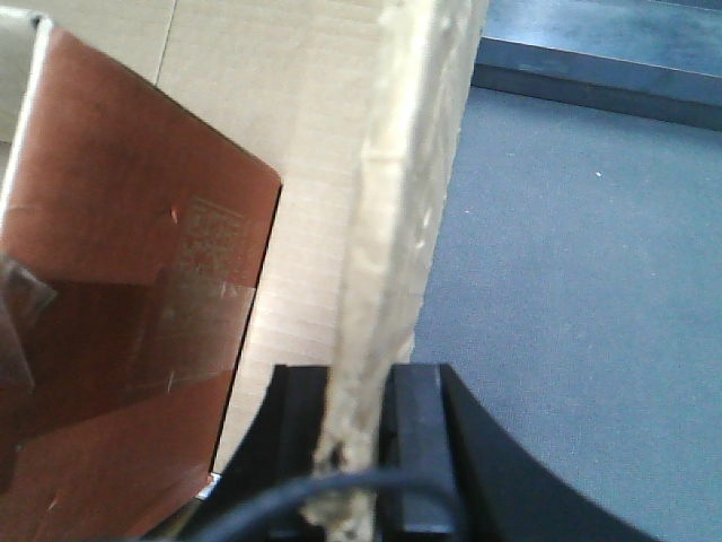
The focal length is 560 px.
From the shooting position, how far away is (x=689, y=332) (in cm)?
55.0

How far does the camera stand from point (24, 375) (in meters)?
0.14

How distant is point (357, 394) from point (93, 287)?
9.9 cm

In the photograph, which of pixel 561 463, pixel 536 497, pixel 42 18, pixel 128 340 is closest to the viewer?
pixel 536 497

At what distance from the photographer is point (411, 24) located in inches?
3.32

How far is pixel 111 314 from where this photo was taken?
0.534ft

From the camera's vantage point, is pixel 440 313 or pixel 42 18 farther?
pixel 440 313

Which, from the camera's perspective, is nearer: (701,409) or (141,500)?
(141,500)

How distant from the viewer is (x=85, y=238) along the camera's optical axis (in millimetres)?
147

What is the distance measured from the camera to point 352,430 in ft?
0.28

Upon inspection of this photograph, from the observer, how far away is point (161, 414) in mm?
207

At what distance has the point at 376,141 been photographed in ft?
0.28

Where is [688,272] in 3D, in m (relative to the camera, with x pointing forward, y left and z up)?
(0.589, -0.343, -0.021)

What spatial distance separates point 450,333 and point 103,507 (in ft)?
1.26

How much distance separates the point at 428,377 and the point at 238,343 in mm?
179

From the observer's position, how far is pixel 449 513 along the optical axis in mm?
78

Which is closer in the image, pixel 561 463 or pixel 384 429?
pixel 384 429

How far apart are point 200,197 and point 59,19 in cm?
17.7

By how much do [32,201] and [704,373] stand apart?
0.57m

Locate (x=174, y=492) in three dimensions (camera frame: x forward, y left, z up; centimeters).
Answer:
(23.2, 7.6, -9.9)

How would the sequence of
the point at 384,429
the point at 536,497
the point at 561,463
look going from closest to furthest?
the point at 536,497 < the point at 384,429 < the point at 561,463

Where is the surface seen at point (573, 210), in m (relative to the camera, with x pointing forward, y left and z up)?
(0.640, -0.243, 0.048)

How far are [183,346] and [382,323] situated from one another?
13.9 centimetres
